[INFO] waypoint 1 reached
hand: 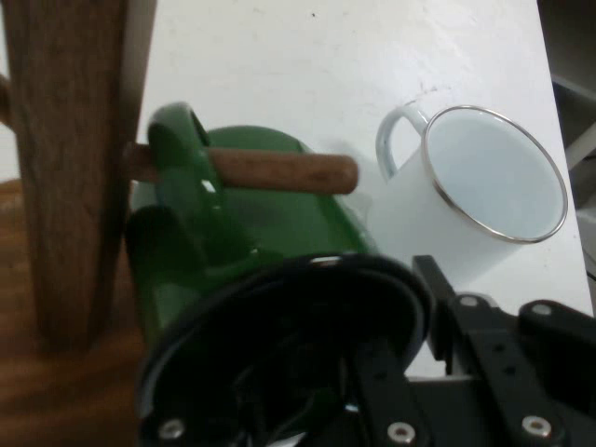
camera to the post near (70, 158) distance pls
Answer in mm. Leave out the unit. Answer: 124
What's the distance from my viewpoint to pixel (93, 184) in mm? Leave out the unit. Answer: 131
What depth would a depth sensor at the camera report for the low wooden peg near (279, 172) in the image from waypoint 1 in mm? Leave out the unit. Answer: 123
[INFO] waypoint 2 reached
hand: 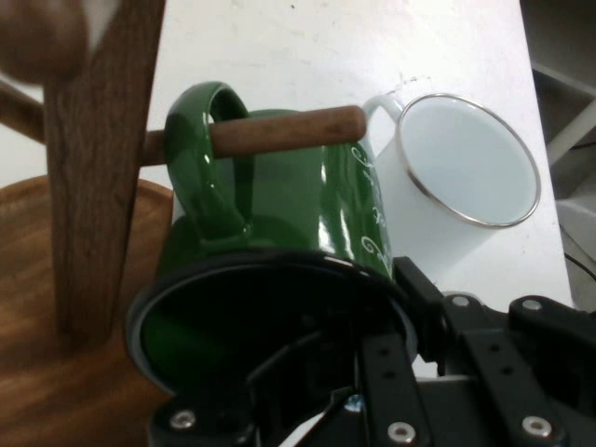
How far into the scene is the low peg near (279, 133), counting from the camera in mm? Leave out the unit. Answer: 144
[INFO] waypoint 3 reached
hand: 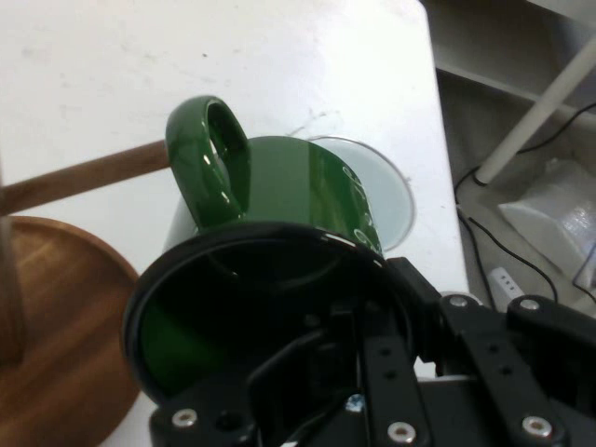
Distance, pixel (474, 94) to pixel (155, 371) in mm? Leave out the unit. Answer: 1612
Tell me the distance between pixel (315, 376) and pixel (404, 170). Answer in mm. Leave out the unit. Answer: 355
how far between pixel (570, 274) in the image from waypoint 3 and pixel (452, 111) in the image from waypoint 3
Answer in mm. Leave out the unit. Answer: 529
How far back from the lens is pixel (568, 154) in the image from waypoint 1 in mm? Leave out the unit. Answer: 1243
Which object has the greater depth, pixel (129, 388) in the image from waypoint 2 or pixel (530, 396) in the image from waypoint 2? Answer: pixel (129, 388) in the image from waypoint 2
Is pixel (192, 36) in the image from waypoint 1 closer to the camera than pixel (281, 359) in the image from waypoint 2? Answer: No.
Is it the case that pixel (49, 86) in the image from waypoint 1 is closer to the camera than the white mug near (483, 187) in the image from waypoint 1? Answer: Yes.
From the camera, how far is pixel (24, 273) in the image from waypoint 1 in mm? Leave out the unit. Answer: 222
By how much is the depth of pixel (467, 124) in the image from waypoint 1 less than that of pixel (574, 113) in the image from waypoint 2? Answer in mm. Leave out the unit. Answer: 1225
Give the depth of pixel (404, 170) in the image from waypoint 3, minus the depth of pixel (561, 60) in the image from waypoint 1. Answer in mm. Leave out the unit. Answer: -759
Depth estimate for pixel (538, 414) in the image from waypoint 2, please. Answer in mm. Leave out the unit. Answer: 96
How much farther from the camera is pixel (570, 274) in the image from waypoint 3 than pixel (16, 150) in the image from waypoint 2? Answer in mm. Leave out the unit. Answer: 1030
